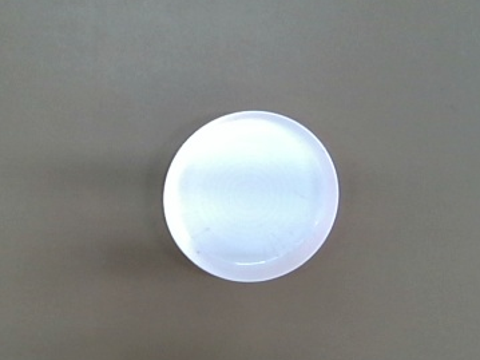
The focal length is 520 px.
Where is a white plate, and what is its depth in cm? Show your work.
Pixel: (249, 198)
Edge pixels: (189, 257), (312, 134)
Size in pixels = sqrt((312 - 189)^2 + (257 - 134)^2) = 174 px
Actual size ≈ 18.6 cm
Distance = focal length * actual size / size in pixels = 520 * 18.6 / 174 = 55.6 cm
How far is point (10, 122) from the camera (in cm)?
55.0
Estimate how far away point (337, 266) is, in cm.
58.4
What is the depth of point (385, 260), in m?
0.58
